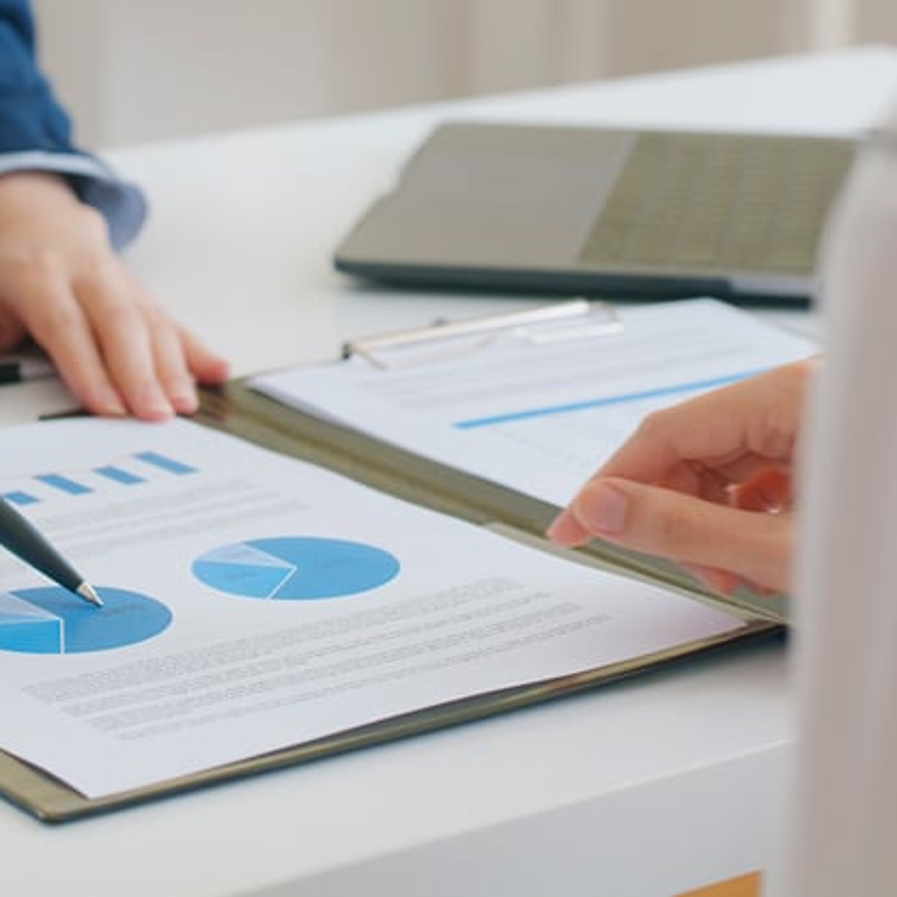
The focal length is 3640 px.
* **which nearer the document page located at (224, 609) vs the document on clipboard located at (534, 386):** The document page.
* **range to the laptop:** 1.45 m.
